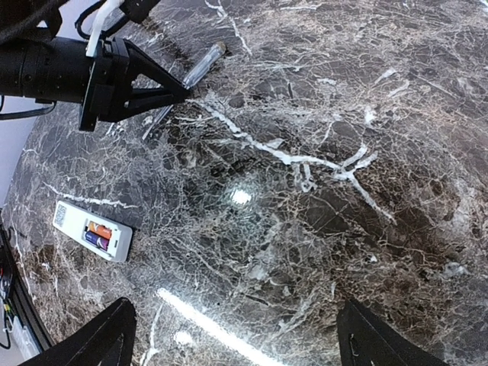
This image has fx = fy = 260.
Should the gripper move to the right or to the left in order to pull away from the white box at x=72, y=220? Right.
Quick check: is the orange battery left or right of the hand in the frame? Left.
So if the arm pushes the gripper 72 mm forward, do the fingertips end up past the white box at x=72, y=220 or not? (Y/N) N.
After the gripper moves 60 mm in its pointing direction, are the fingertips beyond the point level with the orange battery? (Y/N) N.
